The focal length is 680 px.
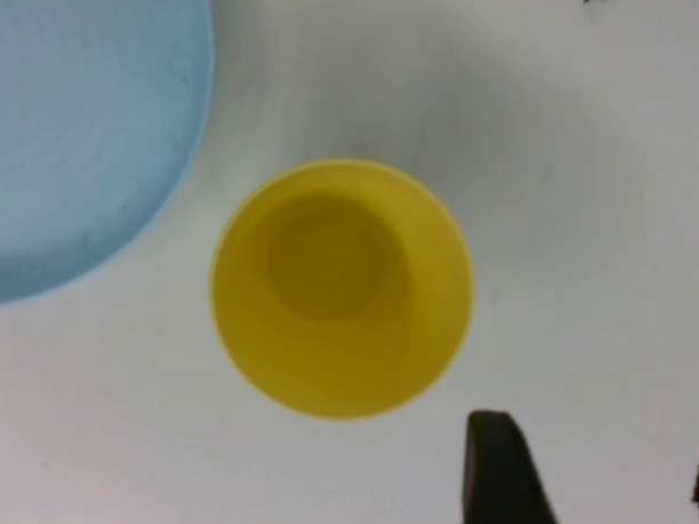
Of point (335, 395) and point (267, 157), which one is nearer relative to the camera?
point (335, 395)

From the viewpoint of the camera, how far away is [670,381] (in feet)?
1.068

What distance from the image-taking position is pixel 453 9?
293 millimetres

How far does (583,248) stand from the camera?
313 millimetres

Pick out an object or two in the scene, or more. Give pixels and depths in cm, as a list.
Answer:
- cup [342, 289]: 29.8 cm

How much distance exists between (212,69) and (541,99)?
141 millimetres

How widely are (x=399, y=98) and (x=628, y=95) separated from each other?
0.100m

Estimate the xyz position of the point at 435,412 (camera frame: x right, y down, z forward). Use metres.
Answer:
(0.040, 0.070, 0.317)

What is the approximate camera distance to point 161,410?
1.000ft

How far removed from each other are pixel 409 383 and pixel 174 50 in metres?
0.163

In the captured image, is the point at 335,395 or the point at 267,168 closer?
the point at 335,395

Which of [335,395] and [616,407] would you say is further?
[616,407]

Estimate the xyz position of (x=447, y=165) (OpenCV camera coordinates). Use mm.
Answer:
(43, -43, 302)

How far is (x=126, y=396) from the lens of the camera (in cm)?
30.3

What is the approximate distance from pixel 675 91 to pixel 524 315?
0.388 feet

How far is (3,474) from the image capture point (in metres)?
0.302

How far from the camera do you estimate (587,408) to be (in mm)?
324

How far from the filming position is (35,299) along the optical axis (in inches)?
11.50
